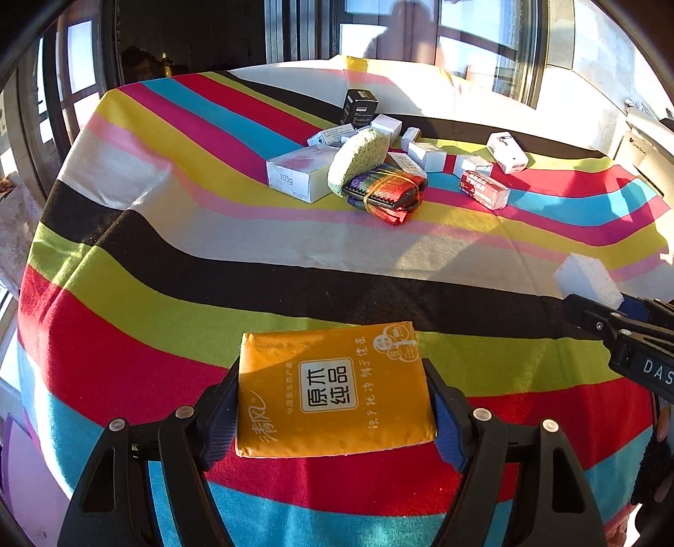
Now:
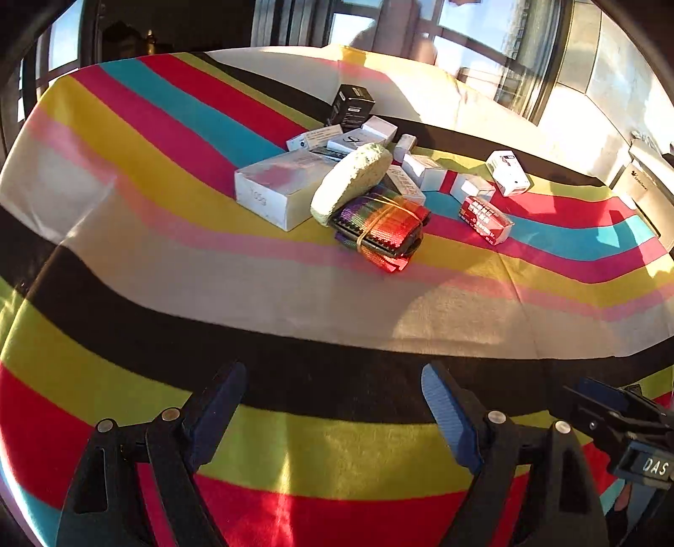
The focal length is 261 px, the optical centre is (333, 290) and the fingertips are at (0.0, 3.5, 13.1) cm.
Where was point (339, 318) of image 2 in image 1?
[352, 255]
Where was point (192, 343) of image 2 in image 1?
[233, 276]
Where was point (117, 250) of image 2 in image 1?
[172, 216]
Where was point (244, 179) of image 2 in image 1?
[274, 166]
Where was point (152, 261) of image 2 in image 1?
[201, 226]
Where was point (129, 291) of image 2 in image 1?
[183, 246]
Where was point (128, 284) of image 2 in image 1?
[183, 241]
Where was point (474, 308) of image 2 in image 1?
[470, 252]
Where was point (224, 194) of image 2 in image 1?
[258, 181]
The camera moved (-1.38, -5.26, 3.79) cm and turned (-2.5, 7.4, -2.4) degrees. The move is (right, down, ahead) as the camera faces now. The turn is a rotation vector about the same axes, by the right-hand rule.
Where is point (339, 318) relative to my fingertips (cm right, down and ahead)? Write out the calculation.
In image 1: (352, 255)
Lens distortion: small
Corrected for the turn = (352, 255) rotated by (2.5, -7.4, 2.4) degrees = (320, 244)
Disparity in y = 244 - 318 = -74 px
Pixels from centre = 244 - 290 = -46 px
Depth = (focal length · move down - pixels from centre · move ahead) / disparity = (261 · (-5.26) - (-46) · 3.79) / (-74) = (-1372.86 - (-174.34)) / (-74) = -1198.52 / (-74) = 16.2 cm
Right of the camera = (x - centre x) · depth / focal length = (339 - 333) · 16.2 / 261 = 0.4 cm
Down from the camera = (y - centre y) · depth / focal length = (318 - 290) · 16.2 / 261 = 1.7 cm
From the fingertips = (right, down, depth) - fingertips = (0.4, 1.7, 16.2) - (0.0, 3.5, 13.1) = (0.4, -1.8, 3.1) cm
Would the fingertips close on that exact spot? no
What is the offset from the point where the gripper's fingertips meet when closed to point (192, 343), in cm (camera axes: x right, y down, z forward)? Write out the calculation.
In image 1: (233, 276)
Lens distortion: too large to triangulate
Estimated depth ≈ 13.3 cm
Right of the camera ≈ -8.1 cm
Down from the camera ≈ 3.0 cm
From the fingertips = (right, down, depth) - fingertips = (-8.1, 3.0, 13.3) - (0.0, 3.5, 13.1) = (-8.1, -0.5, 0.2) cm
Would the fingertips close on that exact spot? no
